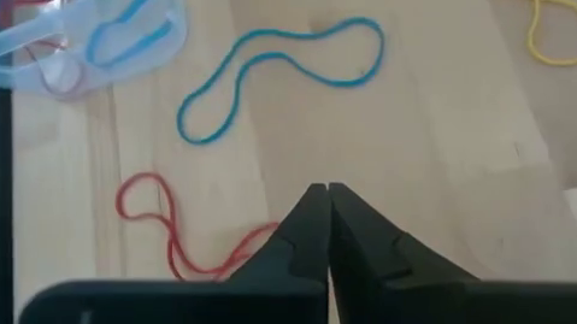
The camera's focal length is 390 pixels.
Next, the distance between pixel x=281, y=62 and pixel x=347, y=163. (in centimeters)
Roughly 7.3 centimeters
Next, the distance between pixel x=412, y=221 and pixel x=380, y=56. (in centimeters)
Roughly 9.0 centimeters
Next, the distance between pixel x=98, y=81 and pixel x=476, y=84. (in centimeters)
Roughly 23.6 centimeters
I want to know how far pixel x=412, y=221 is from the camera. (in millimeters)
Roughly 193 millimeters
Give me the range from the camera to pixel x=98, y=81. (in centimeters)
Roughly 26.5 centimeters
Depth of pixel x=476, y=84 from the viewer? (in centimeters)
Roughly 19.7 centimeters
